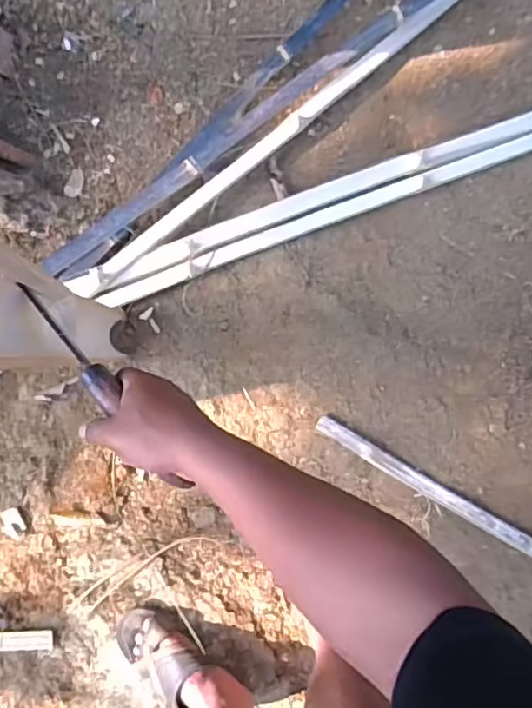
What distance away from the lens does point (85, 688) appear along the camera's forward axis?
3.394 feet

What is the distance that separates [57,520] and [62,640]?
219 millimetres

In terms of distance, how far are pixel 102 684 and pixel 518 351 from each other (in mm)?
975

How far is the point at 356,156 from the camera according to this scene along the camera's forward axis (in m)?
1.111

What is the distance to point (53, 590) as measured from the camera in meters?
1.038

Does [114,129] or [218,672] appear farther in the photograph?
[114,129]

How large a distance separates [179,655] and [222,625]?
9.1 cm

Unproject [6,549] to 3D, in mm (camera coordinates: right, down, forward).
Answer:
(-467, 353, 1036)

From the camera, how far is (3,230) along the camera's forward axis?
1.030 m

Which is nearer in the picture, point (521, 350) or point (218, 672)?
point (218, 672)

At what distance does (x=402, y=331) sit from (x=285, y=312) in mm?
215

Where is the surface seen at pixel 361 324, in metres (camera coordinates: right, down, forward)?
(0.173, -0.053, 1.075)

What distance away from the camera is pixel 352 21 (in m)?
1.106

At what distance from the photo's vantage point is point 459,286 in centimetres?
108.4

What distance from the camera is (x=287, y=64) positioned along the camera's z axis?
42.64 inches

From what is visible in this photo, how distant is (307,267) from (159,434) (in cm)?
68.1

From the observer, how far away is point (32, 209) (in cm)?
103.4

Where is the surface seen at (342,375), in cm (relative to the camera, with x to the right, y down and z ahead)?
(14.0, 4.0, 106.5)

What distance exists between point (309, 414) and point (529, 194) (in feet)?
1.897

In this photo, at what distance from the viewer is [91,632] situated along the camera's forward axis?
1.034m

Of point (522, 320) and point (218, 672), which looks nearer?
point (218, 672)
